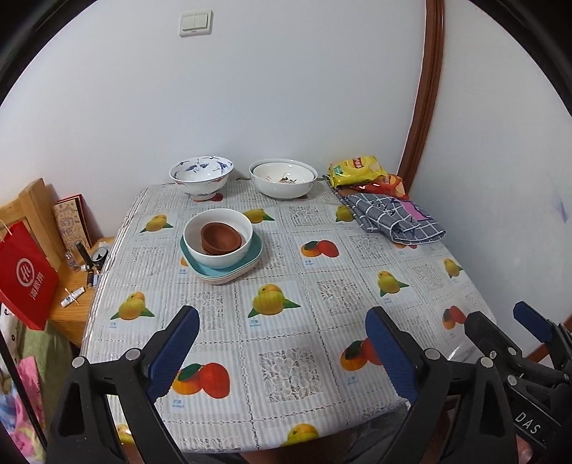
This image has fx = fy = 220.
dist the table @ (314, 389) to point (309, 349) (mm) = 63
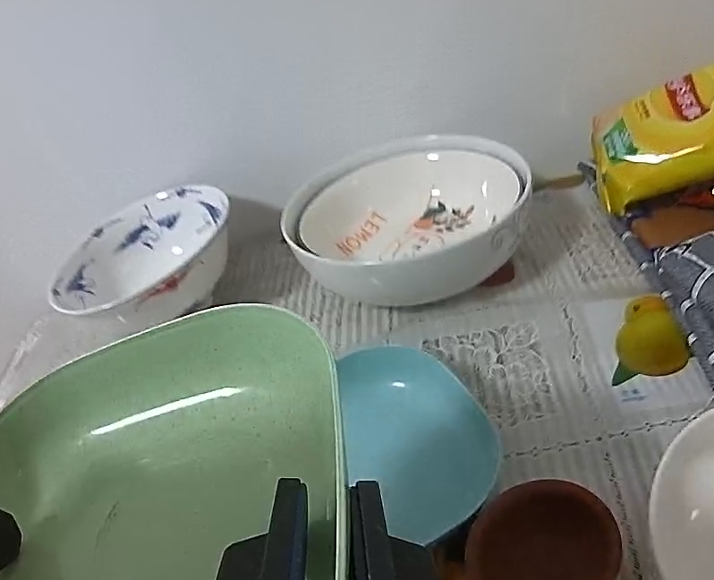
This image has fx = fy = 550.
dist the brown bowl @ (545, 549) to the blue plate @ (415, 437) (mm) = 108
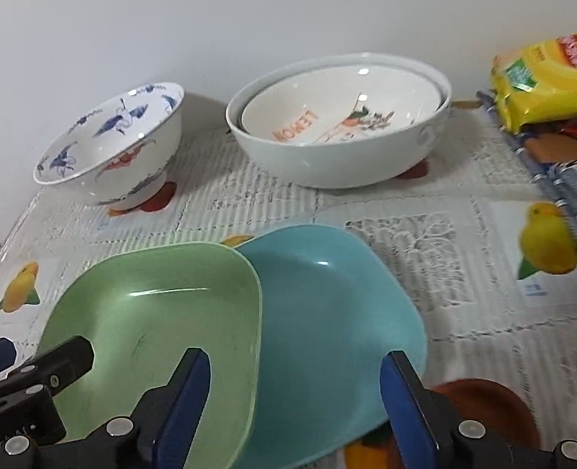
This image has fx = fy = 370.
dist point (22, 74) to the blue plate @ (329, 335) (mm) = 516
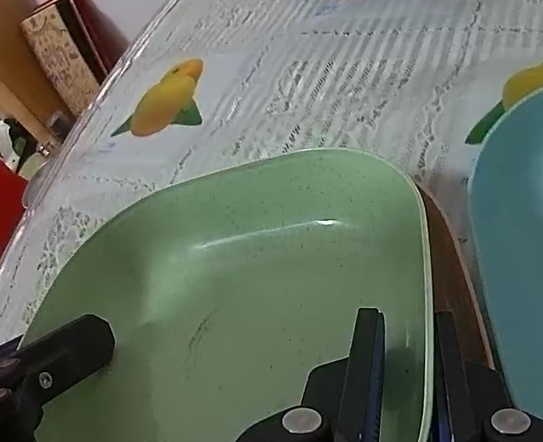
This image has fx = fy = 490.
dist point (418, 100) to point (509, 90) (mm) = 43
